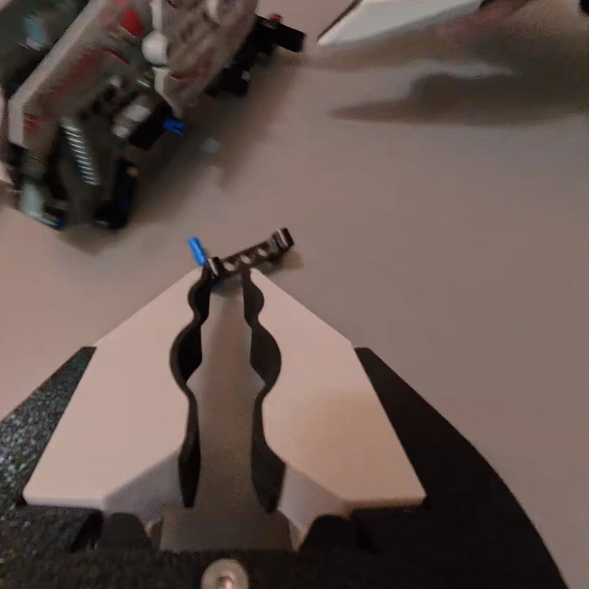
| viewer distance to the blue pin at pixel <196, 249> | 0.17 m |
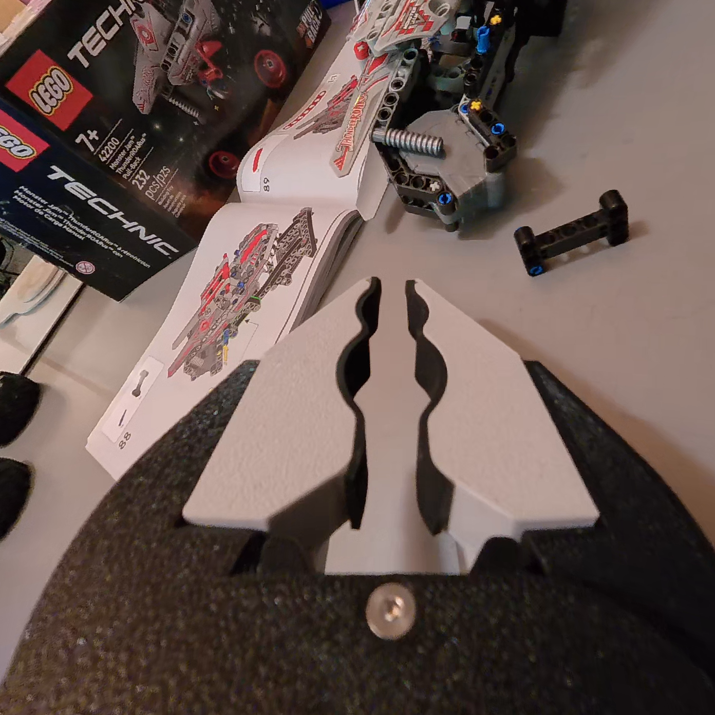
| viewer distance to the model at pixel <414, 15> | 0.16 m |
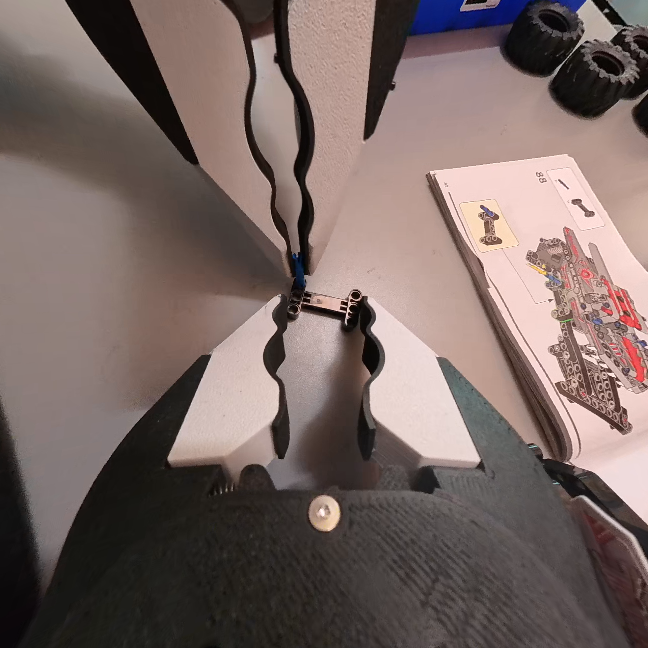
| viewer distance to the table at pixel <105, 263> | 0.15 m |
